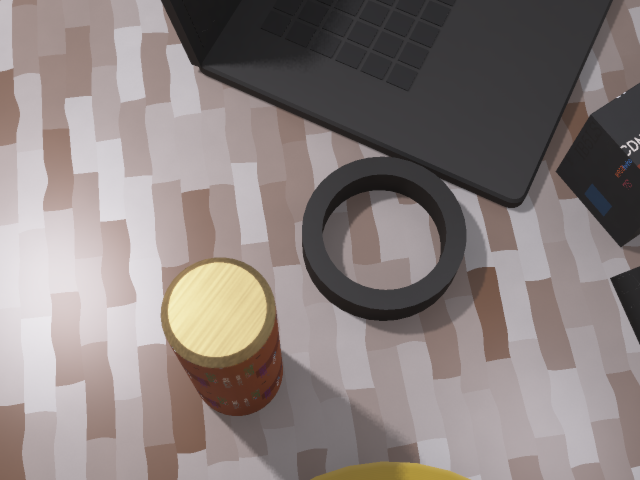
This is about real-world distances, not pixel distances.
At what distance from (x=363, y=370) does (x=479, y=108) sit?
7.54 inches

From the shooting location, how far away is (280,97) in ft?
1.890

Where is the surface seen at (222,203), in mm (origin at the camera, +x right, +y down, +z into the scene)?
(-63, -24, 561)

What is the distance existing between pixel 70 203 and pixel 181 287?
0.193 m

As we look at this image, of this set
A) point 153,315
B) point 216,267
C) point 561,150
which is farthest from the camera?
point 561,150

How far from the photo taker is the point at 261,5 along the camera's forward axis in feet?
1.976

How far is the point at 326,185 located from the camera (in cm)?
54.0

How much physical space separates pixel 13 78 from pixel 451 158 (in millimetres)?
302

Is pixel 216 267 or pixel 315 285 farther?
pixel 315 285

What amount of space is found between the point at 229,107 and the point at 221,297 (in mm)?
222

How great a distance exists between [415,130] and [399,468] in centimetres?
21.8

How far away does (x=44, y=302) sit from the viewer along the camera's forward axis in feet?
1.755

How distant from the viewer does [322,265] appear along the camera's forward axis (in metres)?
0.521

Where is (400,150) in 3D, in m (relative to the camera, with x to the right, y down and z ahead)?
(0.052, -0.058, 0.563)

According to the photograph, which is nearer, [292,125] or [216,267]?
[216,267]

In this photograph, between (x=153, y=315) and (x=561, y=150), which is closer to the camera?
(x=153, y=315)

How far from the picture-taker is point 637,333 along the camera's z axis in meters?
0.471

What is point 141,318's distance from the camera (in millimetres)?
532

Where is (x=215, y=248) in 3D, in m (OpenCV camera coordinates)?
(-0.066, 0.005, 0.549)

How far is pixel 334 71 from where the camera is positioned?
0.584 meters

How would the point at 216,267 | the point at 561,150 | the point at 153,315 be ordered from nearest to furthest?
the point at 216,267
the point at 153,315
the point at 561,150

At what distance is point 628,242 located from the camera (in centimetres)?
55.5

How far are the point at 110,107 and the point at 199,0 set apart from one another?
0.096 meters
